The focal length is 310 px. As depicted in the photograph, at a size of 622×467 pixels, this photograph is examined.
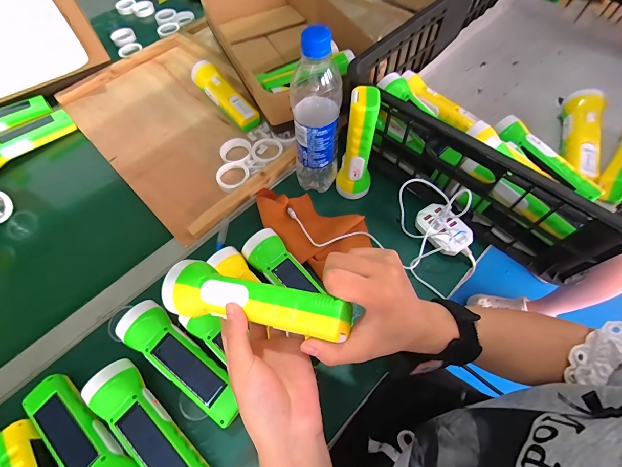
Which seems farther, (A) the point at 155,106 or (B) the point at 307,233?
(A) the point at 155,106

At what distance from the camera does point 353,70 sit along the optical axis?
42.7 centimetres

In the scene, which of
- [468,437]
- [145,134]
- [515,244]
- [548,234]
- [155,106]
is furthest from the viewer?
[155,106]

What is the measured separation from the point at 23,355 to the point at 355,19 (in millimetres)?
940

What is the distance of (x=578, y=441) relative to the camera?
20.6 cm

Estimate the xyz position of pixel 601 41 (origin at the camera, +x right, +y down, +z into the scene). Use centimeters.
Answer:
(62.7, -41.5, 67.9)

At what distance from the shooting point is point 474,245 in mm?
449

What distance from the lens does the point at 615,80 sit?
709mm

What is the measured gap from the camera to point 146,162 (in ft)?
1.74

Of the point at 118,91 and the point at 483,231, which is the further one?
the point at 118,91

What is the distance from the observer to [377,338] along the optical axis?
241 millimetres

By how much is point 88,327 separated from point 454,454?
450 mm

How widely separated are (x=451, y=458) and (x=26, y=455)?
1.389ft

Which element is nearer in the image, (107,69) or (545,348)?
(545,348)

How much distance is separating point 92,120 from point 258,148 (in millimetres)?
358

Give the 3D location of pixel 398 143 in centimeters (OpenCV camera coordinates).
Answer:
(12.8, -13.2, 45.4)

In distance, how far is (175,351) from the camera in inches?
13.81

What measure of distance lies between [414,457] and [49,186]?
788 mm

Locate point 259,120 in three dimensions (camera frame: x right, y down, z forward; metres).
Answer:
(-0.095, -0.206, 0.555)

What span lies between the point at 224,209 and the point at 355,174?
7.96 inches

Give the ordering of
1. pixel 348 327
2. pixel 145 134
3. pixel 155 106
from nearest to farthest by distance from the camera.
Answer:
pixel 348 327 → pixel 145 134 → pixel 155 106

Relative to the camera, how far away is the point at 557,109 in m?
0.58

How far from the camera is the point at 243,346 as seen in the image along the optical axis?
236 millimetres
